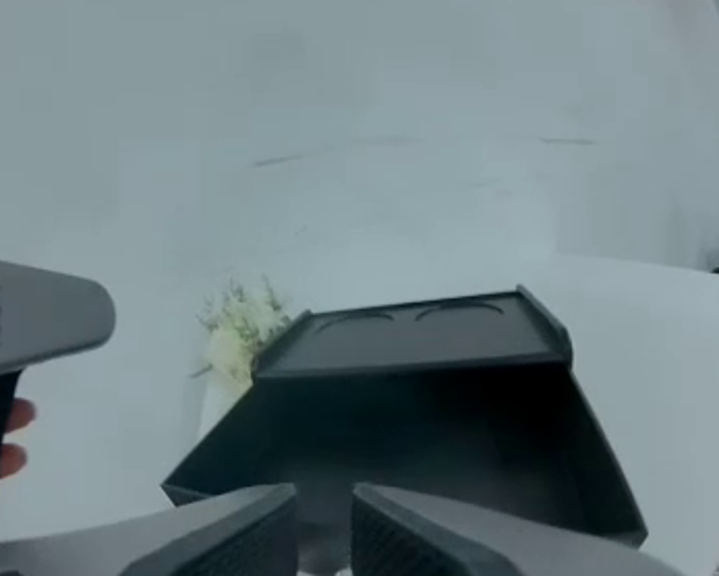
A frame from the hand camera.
Between pixel <202, 382> and pixel <545, 355>, which is further from where the shot was taken?
pixel <202, 382>
Which is closer to the camera if you compare pixel <481, 106> and pixel <394, 386>?
pixel <394, 386>
Estimate the distance that separates pixel <394, 386> and pixel <481, 106>. Answer in m.
0.694 m
